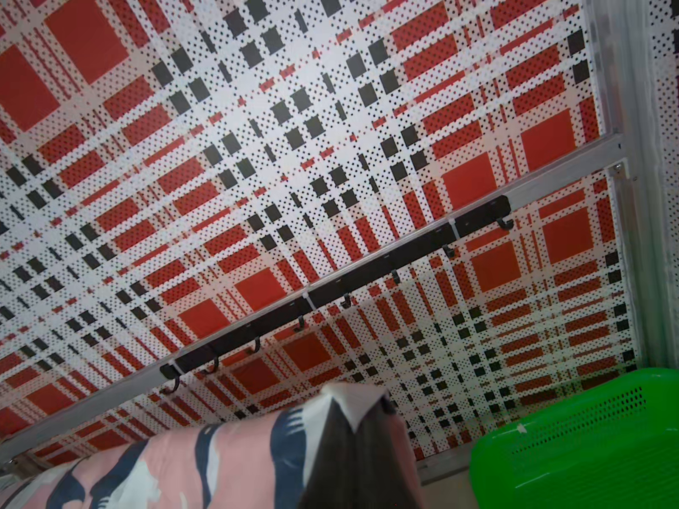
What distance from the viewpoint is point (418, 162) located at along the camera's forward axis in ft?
1.278

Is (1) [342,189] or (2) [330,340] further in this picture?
(2) [330,340]

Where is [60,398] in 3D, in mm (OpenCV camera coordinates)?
(-528, 255, 564)

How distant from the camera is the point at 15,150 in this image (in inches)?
15.59

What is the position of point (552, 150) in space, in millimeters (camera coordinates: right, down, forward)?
(294, -134, 379)

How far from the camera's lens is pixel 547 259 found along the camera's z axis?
0.448 meters

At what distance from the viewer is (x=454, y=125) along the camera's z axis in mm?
369

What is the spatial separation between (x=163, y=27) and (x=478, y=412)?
30.64 inches

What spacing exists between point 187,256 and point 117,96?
21.2 centimetres

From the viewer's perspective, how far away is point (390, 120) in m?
0.368

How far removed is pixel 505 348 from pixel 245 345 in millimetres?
483

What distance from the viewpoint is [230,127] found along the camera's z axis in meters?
0.379

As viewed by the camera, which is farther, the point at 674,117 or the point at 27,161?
the point at 27,161

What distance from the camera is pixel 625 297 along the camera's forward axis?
0.467 metres

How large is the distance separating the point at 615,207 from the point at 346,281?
0.413 metres

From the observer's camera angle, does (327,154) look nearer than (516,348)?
Yes

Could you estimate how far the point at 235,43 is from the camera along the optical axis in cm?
33.9

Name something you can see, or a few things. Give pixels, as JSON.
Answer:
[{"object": "cloth", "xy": [228, 462]}]
